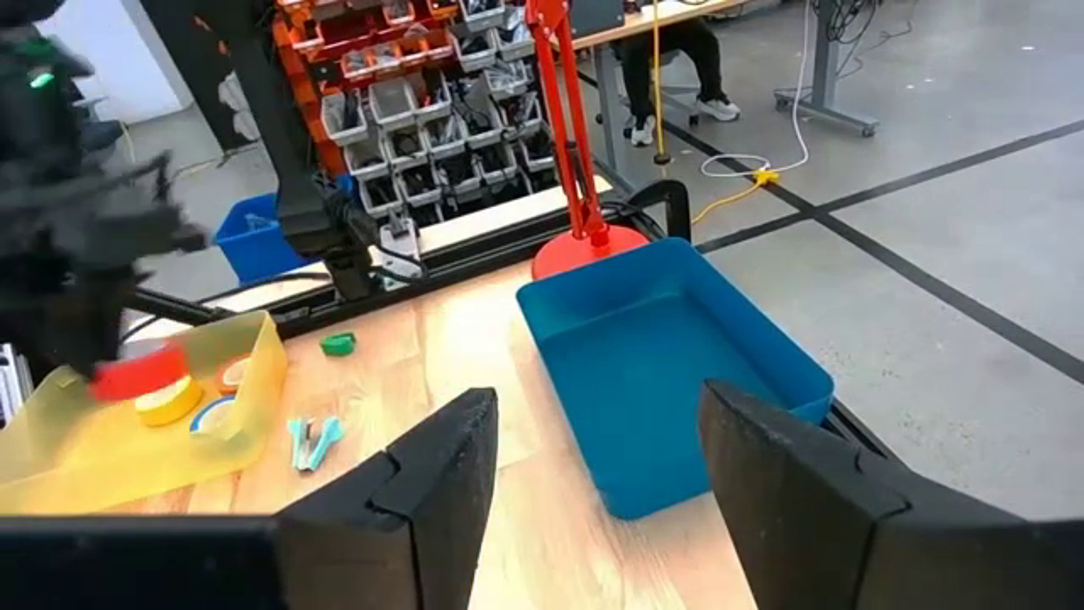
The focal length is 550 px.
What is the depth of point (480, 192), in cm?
249.9
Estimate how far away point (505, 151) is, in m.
2.46
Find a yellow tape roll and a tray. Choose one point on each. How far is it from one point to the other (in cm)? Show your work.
Yellow tape roll: at (163, 405), depth ≈ 59.1 cm
Tray: at (646, 324), depth ≈ 57.9 cm
Offset in the image plane ≈ 52.8 cm
Depth offset = 59.1 - 57.9 = 1.2 cm
Total distance = sqrt(offset in the image plane^2 + depth offset^2) = sqrt(52.8^2 + 1.2^2) = 52.8 cm
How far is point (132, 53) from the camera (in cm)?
463.8
